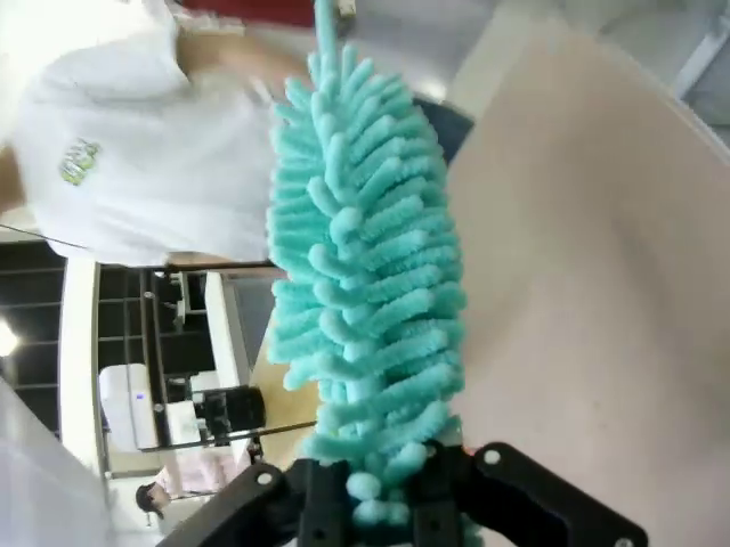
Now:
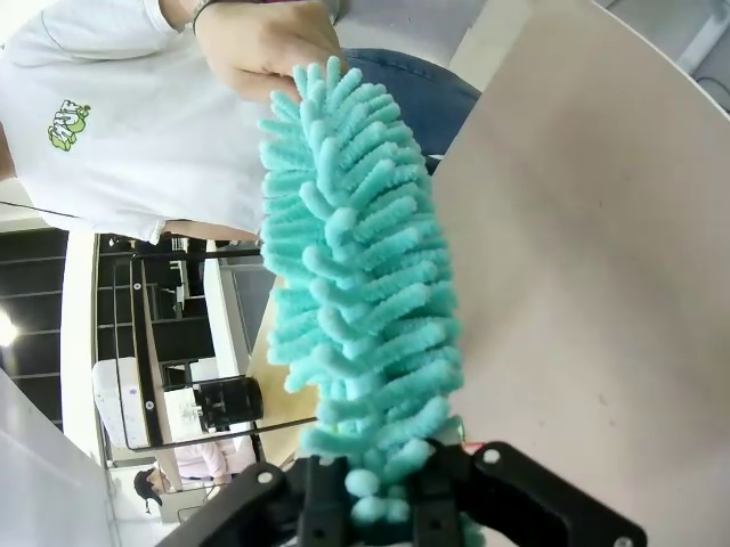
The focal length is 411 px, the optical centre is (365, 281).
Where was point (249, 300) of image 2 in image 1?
[251, 316]
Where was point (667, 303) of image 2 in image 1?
[658, 308]
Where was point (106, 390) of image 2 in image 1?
[114, 394]
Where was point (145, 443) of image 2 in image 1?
[156, 444]
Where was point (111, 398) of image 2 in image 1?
[118, 402]
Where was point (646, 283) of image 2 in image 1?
[637, 289]
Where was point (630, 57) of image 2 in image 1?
[621, 75]
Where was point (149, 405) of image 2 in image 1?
[159, 407]
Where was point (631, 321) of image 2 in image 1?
[624, 326]
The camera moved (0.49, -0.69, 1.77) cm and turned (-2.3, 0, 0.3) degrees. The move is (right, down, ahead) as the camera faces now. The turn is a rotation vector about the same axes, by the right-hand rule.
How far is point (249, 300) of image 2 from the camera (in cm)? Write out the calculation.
Same point in image 1: (251, 316)
Lens distortion: small
Corrected for the turn = (251, 316) rotated by (2.3, 0, -0.3) degrees = (251, 300)
Shift in x = 251 - 249 = 2 px, too small to triangulate
Estimated depth: about 207.4 cm
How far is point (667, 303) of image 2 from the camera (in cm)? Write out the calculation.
Same point in image 1: (658, 308)
Lens distortion: too large to triangulate
Estimated depth: about 24.5 cm
